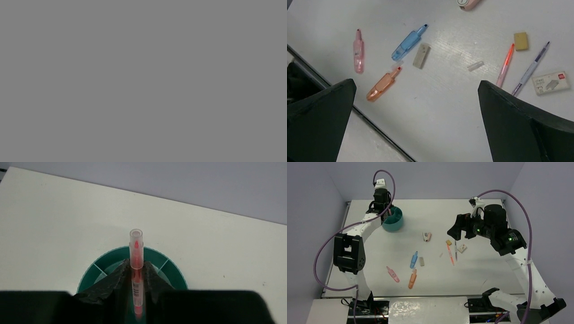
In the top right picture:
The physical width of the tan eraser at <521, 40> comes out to 0.02 meters.
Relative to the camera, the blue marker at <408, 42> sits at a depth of 0.50 meters.
